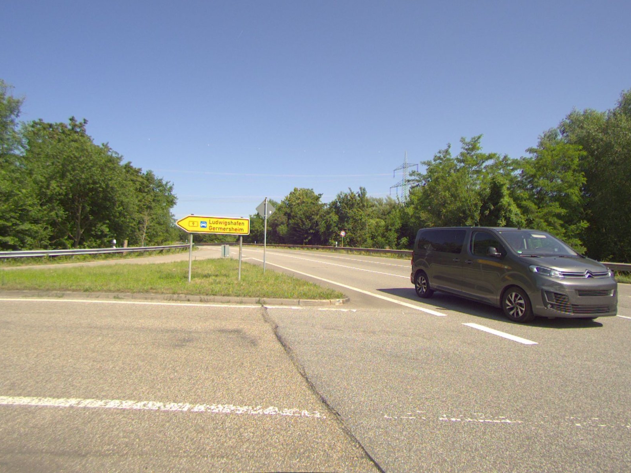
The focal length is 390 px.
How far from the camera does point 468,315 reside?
315 inches

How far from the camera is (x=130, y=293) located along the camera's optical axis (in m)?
9.12

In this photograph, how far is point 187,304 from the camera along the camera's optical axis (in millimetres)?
8306

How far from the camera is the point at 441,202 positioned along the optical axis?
35275 millimetres

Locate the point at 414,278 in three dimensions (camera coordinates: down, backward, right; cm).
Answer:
(115, -1109, 278)

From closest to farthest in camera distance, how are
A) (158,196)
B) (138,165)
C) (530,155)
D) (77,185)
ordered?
(77,185), (530,155), (138,165), (158,196)

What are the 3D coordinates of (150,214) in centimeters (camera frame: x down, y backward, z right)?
(-360, -6520, -2819)

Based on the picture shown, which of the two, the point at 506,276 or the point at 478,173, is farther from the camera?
the point at 478,173

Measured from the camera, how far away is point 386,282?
44.2 ft

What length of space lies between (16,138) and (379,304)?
133ft

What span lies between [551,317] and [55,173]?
105 feet

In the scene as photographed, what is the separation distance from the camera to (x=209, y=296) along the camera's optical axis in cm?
901

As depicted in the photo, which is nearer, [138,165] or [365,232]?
[365,232]

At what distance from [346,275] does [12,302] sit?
11084 mm

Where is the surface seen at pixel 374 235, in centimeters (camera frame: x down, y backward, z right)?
(-12, -5233, 791)

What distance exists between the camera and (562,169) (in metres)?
36.1

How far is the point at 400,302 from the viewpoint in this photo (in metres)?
9.29

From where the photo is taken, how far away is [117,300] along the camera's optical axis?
27.2ft

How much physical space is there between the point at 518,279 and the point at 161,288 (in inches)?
314

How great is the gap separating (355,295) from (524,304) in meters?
3.93

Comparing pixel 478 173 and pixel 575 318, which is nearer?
pixel 575 318

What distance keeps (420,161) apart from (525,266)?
37.3 meters

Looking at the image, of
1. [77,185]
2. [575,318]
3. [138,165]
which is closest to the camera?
[575,318]
